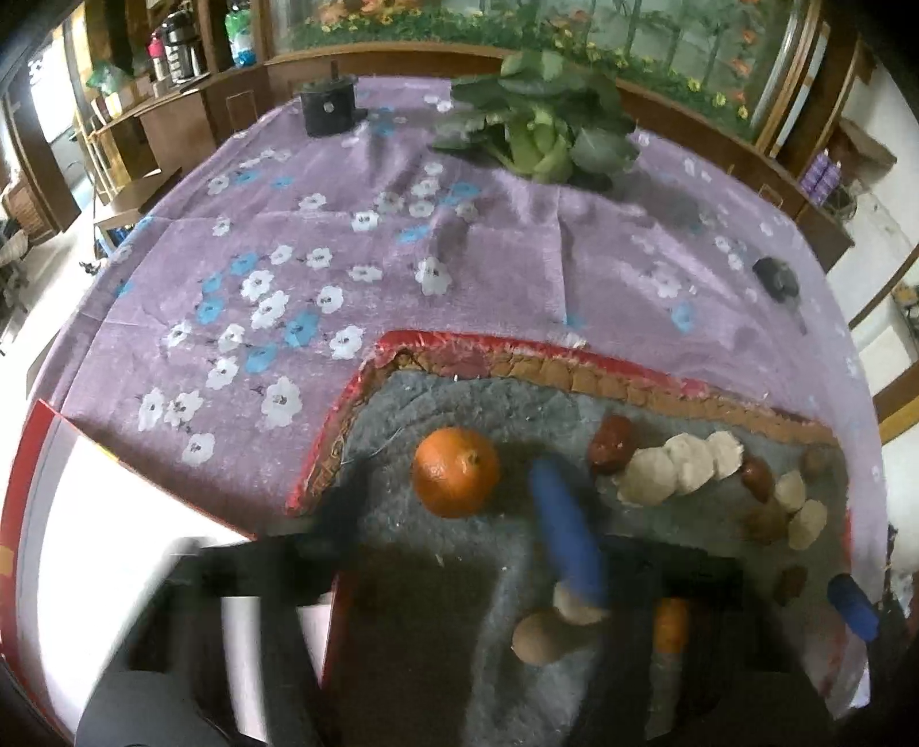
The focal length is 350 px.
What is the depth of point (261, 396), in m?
0.161
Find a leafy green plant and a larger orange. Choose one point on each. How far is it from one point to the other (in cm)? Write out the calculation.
Leafy green plant: pixel (550, 118), depth: about 21.6 cm
Larger orange: pixel (454, 468), depth: about 11.7 cm
Gap in the image plane: about 24.4 cm
Depth gap = 21.6 - 11.7 = 9.9 cm
Distance = sqrt(gap in the image plane^2 + depth gap^2) = sqrt(24.4^2 + 9.9^2) = 26.3 cm
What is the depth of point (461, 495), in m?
0.117
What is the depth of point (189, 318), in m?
0.180
